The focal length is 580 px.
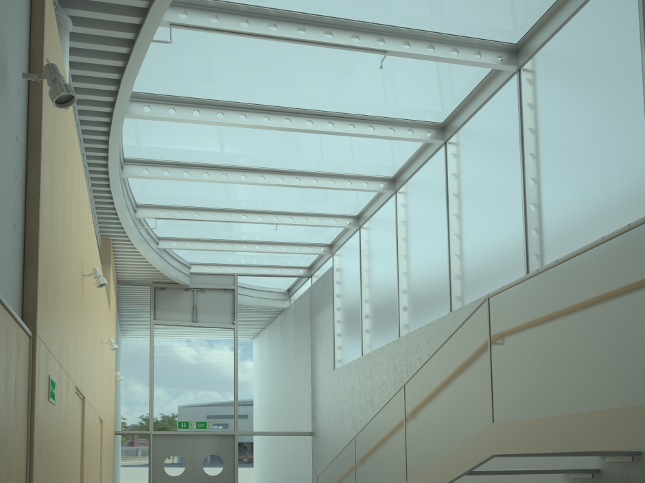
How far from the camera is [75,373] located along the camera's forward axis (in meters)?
4.76

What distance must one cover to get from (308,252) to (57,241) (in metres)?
9.85

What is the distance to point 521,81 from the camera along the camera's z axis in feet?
25.1

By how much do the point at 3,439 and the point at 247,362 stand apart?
39.2 feet

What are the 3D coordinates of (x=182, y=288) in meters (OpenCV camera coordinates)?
(-3.38, 1.09, 14.28)

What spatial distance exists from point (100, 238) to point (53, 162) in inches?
300

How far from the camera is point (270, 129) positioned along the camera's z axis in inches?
335

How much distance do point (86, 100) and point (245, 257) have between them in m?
7.42

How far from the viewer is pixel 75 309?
486 cm

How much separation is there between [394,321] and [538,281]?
6.10 meters

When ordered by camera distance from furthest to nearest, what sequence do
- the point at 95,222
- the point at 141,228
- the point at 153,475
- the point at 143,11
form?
1. the point at 153,475
2. the point at 141,228
3. the point at 95,222
4. the point at 143,11

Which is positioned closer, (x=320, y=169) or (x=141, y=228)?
(x=320, y=169)

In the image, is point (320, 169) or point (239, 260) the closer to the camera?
point (320, 169)

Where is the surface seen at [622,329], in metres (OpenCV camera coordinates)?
(1.71, 0.49, 3.36)

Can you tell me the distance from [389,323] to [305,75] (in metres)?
4.32

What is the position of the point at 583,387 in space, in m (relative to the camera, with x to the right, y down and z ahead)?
(1.62, 0.88, 3.54)

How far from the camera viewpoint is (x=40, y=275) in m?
3.22

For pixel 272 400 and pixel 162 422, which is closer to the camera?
pixel 162 422

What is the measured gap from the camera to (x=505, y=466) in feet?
21.3

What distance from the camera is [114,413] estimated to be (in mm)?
12207

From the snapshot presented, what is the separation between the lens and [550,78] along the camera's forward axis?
7132 mm

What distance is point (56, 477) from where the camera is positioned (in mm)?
3545

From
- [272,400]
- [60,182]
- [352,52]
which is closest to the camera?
[60,182]
